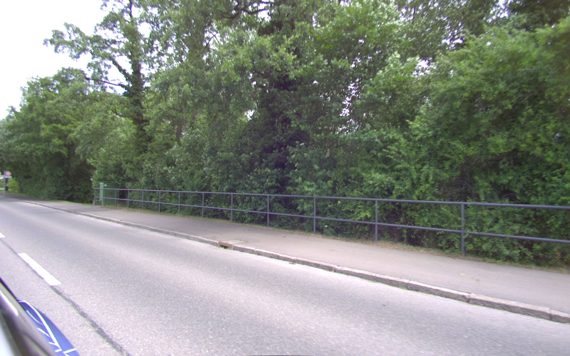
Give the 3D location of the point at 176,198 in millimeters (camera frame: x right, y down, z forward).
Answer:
(-5439, 1114, 15413)

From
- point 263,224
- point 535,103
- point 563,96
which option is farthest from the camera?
point 263,224

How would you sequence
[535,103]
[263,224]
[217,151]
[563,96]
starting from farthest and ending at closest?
[217,151] → [263,224] → [535,103] → [563,96]

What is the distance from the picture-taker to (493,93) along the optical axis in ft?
19.8

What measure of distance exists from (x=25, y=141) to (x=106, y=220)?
73.0 feet

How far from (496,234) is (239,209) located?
8276 millimetres

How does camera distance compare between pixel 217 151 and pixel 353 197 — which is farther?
pixel 217 151

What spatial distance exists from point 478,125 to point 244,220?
8.11m

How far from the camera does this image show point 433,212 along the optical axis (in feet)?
23.2

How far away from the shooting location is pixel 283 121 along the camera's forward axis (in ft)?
40.7

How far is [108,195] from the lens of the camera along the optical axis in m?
21.9

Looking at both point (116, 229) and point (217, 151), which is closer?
point (116, 229)

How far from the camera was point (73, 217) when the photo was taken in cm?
1494

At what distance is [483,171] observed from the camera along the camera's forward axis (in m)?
6.82

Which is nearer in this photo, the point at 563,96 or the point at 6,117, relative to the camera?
the point at 563,96

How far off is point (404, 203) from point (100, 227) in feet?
34.9

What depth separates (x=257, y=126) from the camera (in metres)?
14.5

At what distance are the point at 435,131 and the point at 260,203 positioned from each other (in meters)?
5.98

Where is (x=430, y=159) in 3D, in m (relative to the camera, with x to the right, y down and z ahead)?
(3.77, -0.43, 7.47)

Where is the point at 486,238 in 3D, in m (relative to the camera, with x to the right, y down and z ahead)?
(4.36, 1.27, 6.29)

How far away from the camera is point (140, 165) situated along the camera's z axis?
19234 mm

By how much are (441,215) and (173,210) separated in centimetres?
1231

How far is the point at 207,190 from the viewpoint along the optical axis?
568 inches
